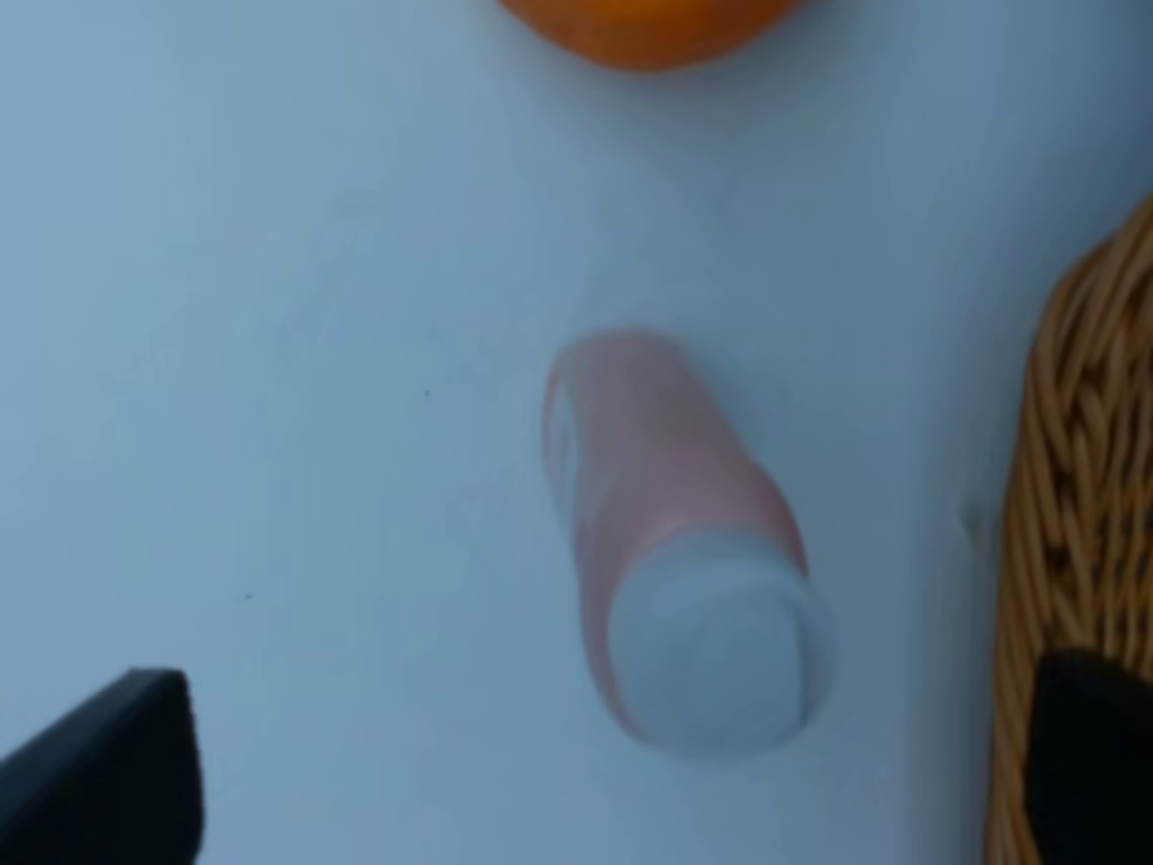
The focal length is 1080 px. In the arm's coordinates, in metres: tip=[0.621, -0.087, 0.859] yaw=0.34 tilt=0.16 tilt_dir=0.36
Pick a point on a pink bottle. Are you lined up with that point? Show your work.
Pink bottle: at (703, 613)
Spot straight below the gripper: (499, 370)
Offset right in the image ~ 0.014 m
Offset up in the image ~ 0.001 m
Image right, in the arm's axes = (cos(yaw), sin(yaw)) = (cos(0.34), sin(0.34)) = (0.943, 0.333)
Image up, in the arm's axes = (-sin(yaw), cos(yaw)) = (-0.333, 0.943)
Move = offset right * image right + offset up * image up = 0.014 * (0.943, 0.333) + 0.001 * (-0.333, 0.943) = (0.013, 0.006) m
New position = tip + move = (0.621, -0.087) + (0.013, 0.006) = (0.634, -0.081) m
Length of the move = sqrt(0.013**2 + 0.006**2) = 0.014 m
Lined up (within 0.02 m)? 0.014 < 0.02, so yes
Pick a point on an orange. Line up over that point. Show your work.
Orange: at (626, 35)
Spot straight below the gripper: (499, 370)
Offset right in the image ~ 0.023 m
Offset up in the image ~ 0.066 m
Image right, in the arm's axes = (cos(yaw), sin(yaw)) = (cos(0.34), sin(0.34)) = (0.943, 0.333)
Image up, in the arm's axes = (-sin(yaw), cos(yaw)) = (-0.333, 0.943)
Move = offset right * image right + offset up * image up = 0.023 * (0.943, 0.333) + 0.066 * (-0.333, 0.943) = (0.000, 0.070) m
New position = tip + move = (0.621, -0.087) + (0.000, 0.070) = (0.621, -0.017) m
Length of the move = sqrt(0.000**2 + 0.070**2) = 0.070 m
Lined up already (within 0.02 m)? 0.070 >= 0.02, so no
